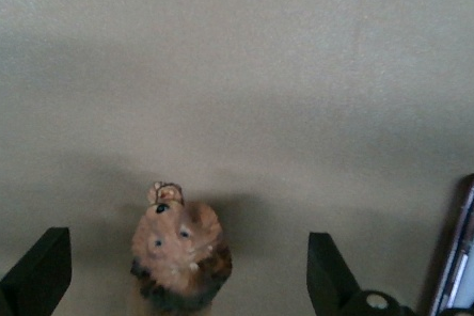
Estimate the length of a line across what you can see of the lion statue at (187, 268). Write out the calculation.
True size ≈ 2.9 cm
Endpoints: (131, 266), (230, 271)
Size in the image = sqrt((230 - 131)^2 + (271 - 266)^2) = 99 px
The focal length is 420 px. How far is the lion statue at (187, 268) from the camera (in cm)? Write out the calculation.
Depth = focal length * true size / size in the image = 420 * 2.9 / 99 = 12.3 cm
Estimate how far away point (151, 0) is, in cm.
17.6
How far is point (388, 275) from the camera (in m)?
0.196
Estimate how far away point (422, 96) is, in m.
0.189
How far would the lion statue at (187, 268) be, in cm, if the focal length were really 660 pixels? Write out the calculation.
Depth = focal length * true size / size in the image = 660 * 2.9 / 99 = 19.3 cm
